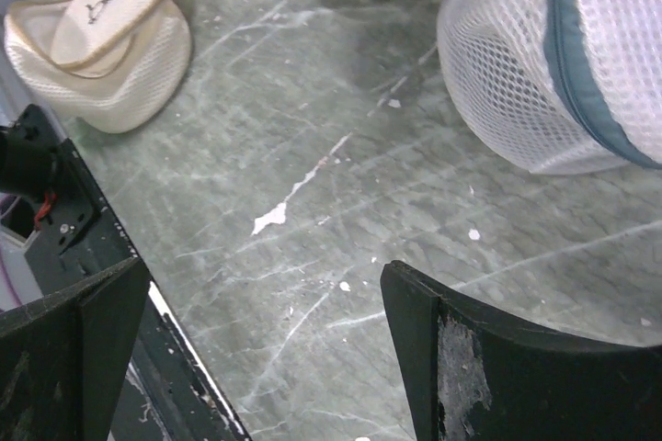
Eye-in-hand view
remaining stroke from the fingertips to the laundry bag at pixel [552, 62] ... 0.066 meters.
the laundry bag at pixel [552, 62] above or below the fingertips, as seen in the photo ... Above.
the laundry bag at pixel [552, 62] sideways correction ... 0.113 meters right.
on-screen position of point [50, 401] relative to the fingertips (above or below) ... Below.
